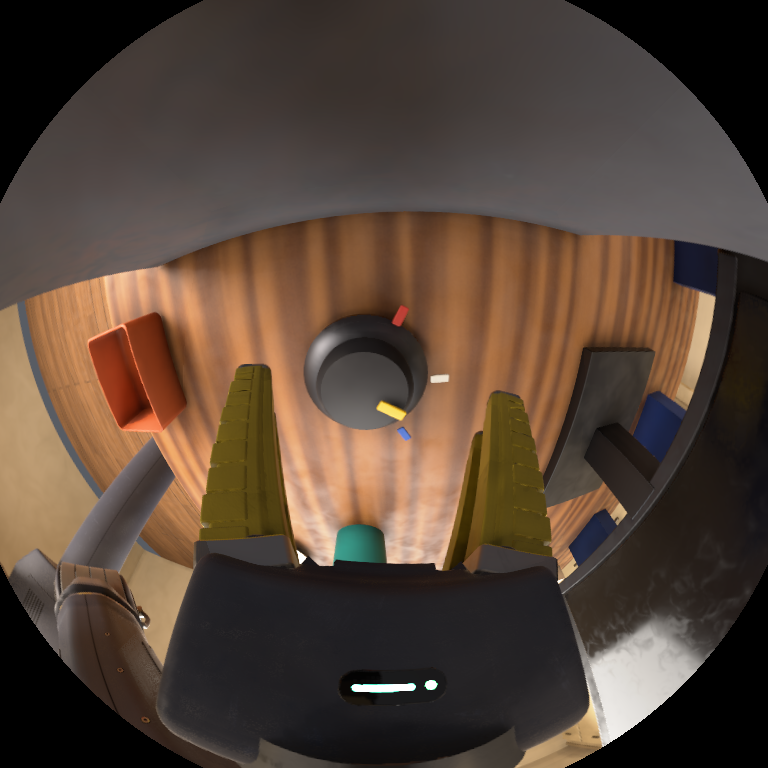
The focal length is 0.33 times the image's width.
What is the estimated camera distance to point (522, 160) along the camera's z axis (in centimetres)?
6.7

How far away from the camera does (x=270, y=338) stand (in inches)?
9.28

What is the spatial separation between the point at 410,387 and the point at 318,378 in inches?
3.17

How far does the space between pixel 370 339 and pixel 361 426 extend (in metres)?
0.08

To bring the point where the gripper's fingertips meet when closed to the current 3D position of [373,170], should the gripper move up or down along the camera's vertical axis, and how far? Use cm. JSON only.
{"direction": "up", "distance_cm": 11.8}

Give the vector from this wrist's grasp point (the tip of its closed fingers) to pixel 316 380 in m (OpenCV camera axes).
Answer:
(-0.057, -0.018, 0.074)

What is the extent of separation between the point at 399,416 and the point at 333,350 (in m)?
0.08

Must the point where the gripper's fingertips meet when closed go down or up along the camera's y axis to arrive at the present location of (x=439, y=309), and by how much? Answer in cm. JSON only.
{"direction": "up", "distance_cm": 8.5}

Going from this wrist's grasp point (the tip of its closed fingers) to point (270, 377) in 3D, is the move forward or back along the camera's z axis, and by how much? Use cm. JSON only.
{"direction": "back", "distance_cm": 2.5}

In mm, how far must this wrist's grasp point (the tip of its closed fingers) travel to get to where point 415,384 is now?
105

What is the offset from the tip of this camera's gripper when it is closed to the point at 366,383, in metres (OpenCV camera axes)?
(-0.012, -0.015, 0.065)

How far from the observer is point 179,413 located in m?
0.24

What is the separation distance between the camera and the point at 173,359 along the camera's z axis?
23.7 centimetres

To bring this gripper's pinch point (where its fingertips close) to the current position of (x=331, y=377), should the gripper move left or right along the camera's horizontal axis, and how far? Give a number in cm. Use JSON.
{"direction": "left", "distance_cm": 4.1}

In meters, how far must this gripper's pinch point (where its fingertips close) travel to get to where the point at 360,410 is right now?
0.08

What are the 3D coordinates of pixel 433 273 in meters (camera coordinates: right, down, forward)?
(0.045, -0.101, 0.216)

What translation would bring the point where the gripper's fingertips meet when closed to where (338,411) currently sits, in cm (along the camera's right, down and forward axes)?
(-3.8, 1.0, 7.8)

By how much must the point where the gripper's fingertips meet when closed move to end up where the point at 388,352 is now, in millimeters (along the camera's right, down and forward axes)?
(6, -40, 63)

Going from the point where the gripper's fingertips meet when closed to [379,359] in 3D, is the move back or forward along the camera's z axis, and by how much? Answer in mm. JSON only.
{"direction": "forward", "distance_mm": 60}

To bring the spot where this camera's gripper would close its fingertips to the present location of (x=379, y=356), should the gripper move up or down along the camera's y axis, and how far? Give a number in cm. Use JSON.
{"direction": "up", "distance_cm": 3.7}
